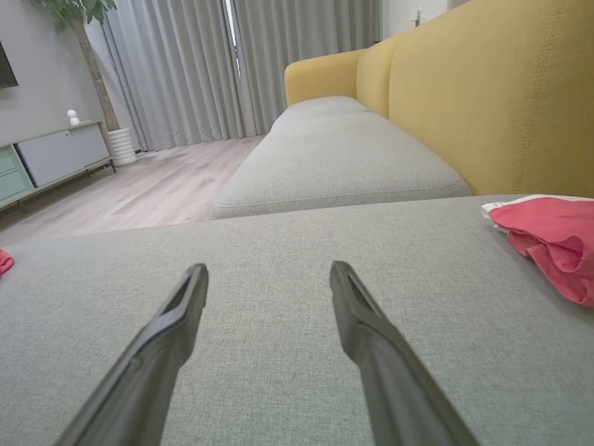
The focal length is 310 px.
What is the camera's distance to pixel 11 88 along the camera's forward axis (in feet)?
7.142

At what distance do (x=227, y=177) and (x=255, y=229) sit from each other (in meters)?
1.830

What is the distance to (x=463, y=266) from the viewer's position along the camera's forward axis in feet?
0.951

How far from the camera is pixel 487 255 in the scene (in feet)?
0.999

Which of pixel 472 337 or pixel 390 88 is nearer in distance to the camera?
pixel 472 337

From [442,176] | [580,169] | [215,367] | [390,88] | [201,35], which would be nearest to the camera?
[215,367]

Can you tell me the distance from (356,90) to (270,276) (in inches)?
101.28

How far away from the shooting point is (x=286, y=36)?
331.2 centimetres

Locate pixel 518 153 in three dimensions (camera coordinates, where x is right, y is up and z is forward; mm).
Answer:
(373, 116, 559)

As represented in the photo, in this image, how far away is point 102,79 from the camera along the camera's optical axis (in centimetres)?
294.9

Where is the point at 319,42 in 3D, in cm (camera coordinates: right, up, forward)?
(22.2, 185.9, 332.2)

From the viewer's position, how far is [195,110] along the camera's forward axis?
142.64 inches

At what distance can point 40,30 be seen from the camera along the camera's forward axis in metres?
2.488

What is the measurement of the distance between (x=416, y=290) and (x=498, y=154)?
0.458 m

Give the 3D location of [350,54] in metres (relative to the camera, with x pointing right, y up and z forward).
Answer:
(0.422, 1.351, 2.613)

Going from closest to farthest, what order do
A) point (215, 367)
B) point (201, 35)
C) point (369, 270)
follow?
point (215, 367) < point (369, 270) < point (201, 35)

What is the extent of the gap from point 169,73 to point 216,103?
2.042ft

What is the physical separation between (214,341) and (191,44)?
3890 millimetres

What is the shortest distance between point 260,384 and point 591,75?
2.030 ft

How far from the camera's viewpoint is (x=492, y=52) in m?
0.601

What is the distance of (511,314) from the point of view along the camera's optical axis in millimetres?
233

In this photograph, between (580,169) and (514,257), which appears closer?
(514,257)

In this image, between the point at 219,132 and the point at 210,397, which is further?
the point at 219,132
